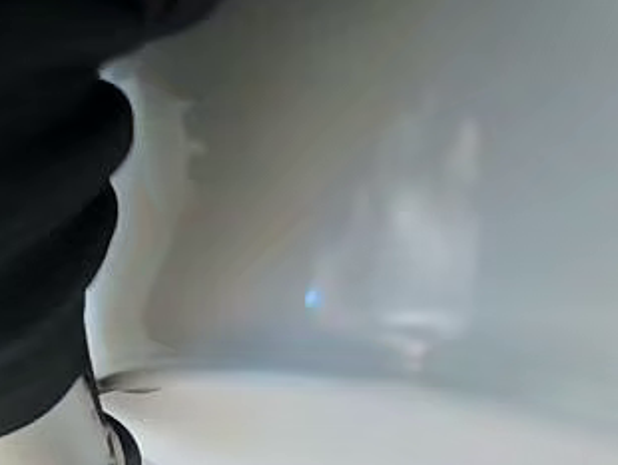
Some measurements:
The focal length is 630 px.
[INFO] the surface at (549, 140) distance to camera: 8 cm
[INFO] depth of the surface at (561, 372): 8 cm
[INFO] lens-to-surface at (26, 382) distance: 7 cm
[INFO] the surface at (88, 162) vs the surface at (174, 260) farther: The surface at (174, 260)
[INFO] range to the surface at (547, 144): 8 cm
